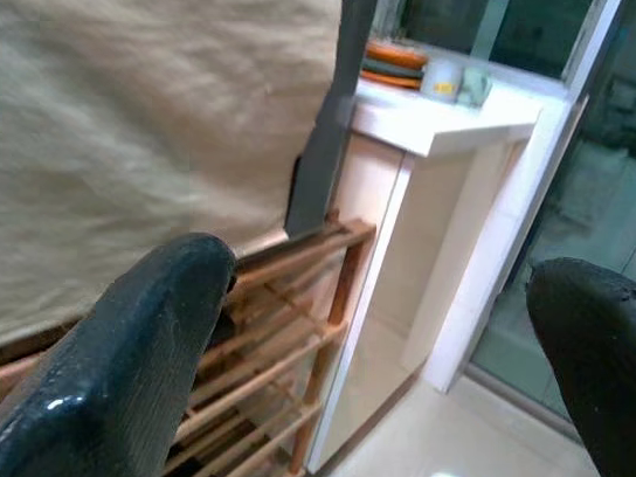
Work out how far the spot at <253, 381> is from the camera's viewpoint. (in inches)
Around 25.4 inches.

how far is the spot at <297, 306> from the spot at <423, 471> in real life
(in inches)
Looks like 20.5 inches.

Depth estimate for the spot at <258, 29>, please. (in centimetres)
About 36.6 centimetres.

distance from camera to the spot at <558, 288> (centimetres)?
The camera is 8.7 centimetres from the spot at <558, 288>.

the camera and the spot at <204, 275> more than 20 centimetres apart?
No.

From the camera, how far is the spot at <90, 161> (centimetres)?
I'd estimate 31.7 centimetres.

